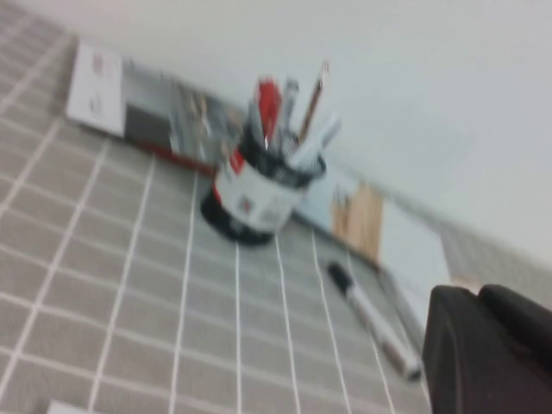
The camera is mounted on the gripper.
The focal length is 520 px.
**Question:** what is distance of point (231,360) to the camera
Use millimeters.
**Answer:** Approximately 386 millimeters

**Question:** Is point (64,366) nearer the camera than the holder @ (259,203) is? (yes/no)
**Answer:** Yes

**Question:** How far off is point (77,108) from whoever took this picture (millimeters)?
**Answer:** Approximately 517 millimeters

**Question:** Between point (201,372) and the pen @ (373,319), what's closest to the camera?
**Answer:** Point (201,372)

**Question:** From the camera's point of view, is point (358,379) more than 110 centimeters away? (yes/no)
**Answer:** No

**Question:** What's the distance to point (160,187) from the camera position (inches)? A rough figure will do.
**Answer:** Approximately 20 inches

